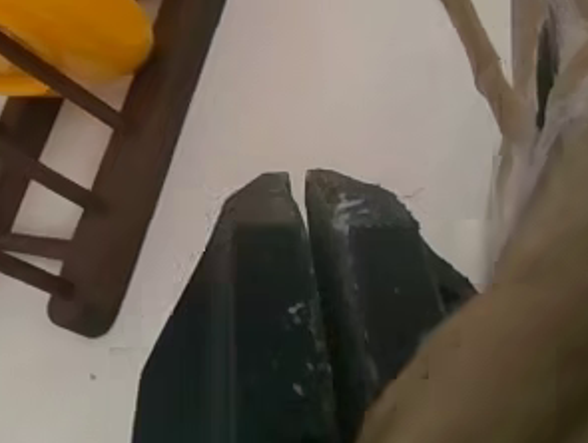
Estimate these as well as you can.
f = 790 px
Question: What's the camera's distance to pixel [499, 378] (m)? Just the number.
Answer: 0.079

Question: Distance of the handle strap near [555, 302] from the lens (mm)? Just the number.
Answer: 92

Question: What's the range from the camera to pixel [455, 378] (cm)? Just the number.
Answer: 7.4

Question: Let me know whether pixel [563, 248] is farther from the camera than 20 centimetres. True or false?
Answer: False.

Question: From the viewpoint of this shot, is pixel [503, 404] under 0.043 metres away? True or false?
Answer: False.

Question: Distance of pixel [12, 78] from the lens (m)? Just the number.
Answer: 0.344

